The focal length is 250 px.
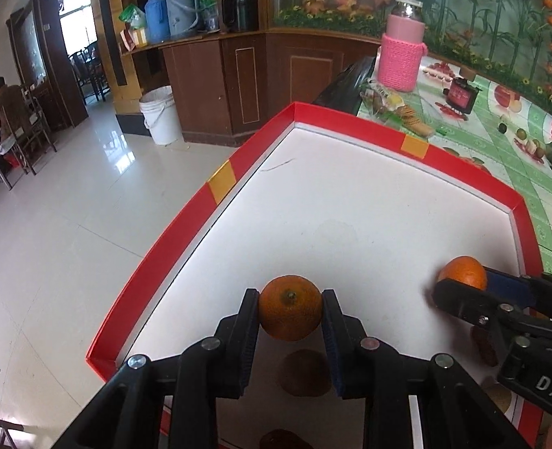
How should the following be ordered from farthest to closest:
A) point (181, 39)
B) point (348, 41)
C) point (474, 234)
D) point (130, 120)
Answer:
point (130, 120)
point (181, 39)
point (348, 41)
point (474, 234)

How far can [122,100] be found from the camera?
1.571 meters

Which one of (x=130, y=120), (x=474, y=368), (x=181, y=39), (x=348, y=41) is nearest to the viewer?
(x=474, y=368)

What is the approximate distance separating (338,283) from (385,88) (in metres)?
0.268

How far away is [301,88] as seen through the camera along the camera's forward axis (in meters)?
1.220

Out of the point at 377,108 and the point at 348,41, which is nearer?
the point at 377,108

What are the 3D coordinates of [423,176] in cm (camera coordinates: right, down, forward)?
(13.5, -4.5, 20.0)

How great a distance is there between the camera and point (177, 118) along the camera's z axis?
5.009 ft

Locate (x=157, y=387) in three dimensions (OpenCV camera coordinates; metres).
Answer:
(-0.039, 0.051, 0.061)

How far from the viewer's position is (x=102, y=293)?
909 mm

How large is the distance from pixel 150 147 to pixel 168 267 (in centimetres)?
180.8

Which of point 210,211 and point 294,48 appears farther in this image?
point 294,48

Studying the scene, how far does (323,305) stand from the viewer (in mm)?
102

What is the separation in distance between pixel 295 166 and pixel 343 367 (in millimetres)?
163

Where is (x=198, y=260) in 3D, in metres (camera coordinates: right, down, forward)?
(-0.047, 0.022, 0.147)

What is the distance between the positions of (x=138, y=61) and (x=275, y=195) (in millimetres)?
1883

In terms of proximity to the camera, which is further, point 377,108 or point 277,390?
point 377,108

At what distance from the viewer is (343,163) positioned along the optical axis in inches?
8.06

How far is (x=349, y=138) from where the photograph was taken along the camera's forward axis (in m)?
0.222

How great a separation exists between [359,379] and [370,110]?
31.5 cm

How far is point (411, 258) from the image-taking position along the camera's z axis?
148 mm

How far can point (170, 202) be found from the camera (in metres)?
1.242
